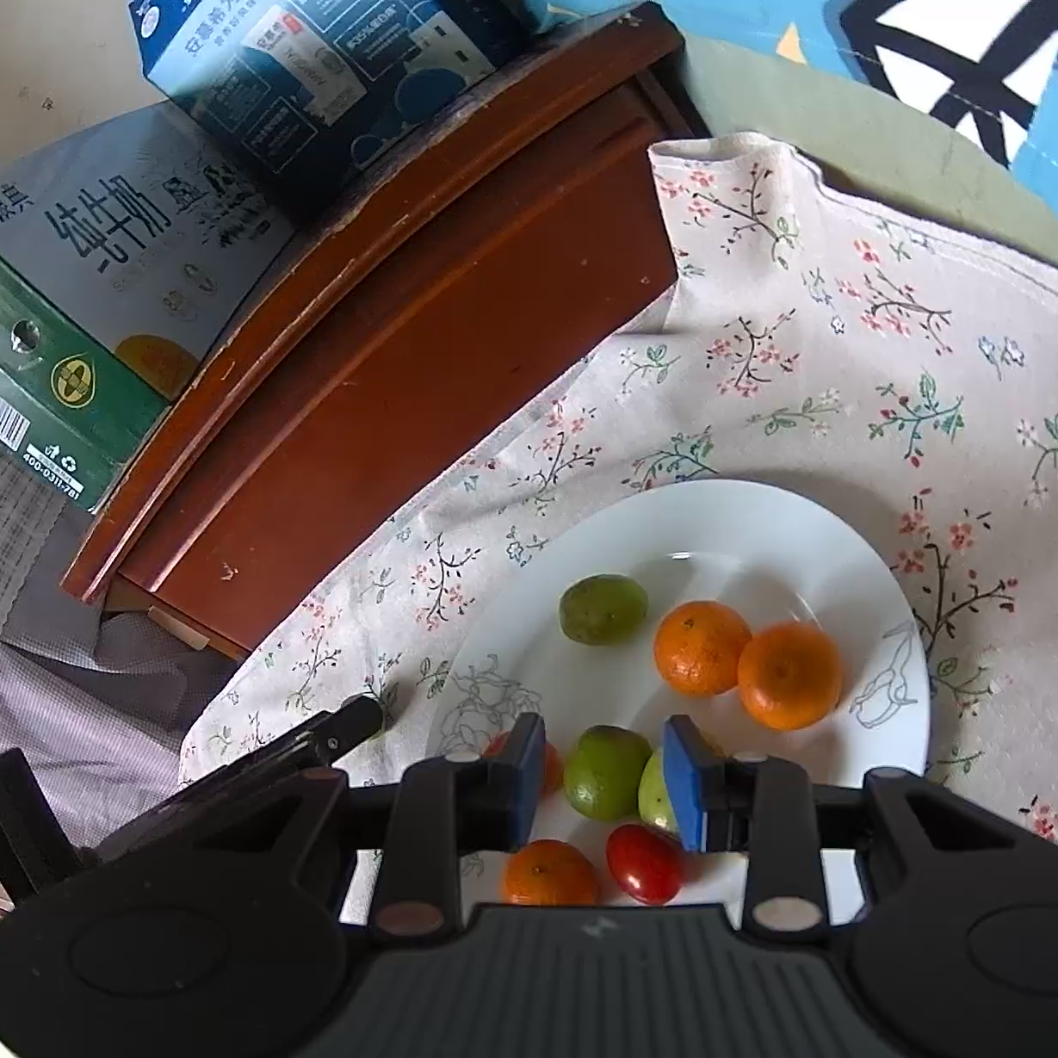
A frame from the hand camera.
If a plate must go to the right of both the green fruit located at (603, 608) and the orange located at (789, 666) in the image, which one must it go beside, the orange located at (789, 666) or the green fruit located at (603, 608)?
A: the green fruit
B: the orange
B: the orange
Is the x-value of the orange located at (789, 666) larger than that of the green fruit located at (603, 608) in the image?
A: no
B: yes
B: yes
